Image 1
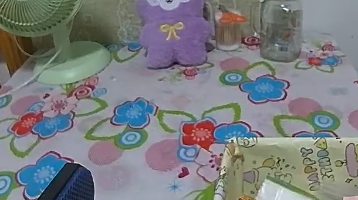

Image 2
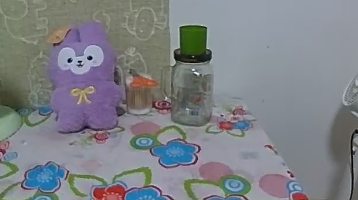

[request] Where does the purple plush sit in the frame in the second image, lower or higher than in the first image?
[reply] lower
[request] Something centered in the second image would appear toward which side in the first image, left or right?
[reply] right
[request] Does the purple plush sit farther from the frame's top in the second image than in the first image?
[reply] yes
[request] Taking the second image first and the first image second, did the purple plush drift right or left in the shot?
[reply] right
